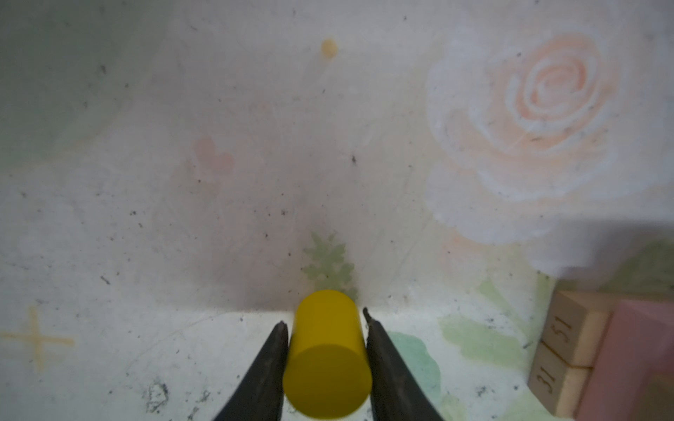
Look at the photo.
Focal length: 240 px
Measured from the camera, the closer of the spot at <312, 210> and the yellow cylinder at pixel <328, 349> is the yellow cylinder at pixel <328, 349>.
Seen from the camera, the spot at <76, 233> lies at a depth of 10.0cm.
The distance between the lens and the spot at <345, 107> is 9.1cm.
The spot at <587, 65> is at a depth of 8.9cm.
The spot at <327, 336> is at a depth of 7.9cm.
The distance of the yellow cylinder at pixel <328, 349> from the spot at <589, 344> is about 10.7cm.
